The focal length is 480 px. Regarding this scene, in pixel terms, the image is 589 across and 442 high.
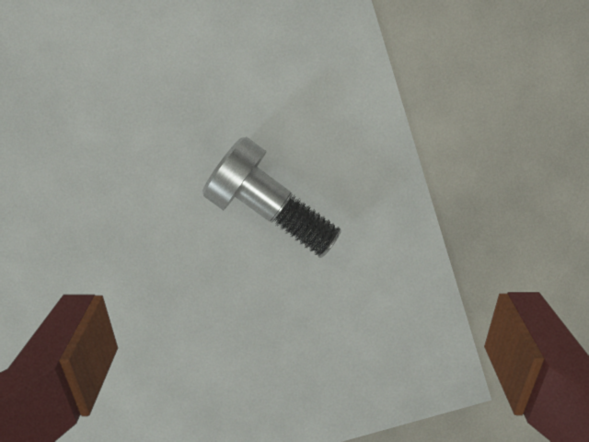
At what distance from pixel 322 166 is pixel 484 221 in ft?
0.314

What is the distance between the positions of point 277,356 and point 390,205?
0.113m

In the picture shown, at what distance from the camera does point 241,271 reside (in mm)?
277

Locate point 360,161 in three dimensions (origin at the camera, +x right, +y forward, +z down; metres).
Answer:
(0.036, 0.260, -0.032)

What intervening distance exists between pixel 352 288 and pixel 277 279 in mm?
44

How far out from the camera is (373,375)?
28.7cm

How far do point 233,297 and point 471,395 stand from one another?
6.10 inches

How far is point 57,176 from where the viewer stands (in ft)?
0.885

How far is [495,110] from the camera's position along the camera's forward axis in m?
0.253

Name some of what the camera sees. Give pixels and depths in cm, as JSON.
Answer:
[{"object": "bolt", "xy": [267, 197], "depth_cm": 23.8}]

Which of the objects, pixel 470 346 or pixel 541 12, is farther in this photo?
pixel 470 346

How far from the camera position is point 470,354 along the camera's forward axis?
0.281m

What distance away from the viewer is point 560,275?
0.270 meters

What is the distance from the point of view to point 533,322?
11.2cm

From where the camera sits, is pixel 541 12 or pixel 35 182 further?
pixel 35 182

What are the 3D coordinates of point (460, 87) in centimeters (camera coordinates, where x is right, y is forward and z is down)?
(8.8, 25.1, -7.1)

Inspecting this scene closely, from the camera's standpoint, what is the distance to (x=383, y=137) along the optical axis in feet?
0.843
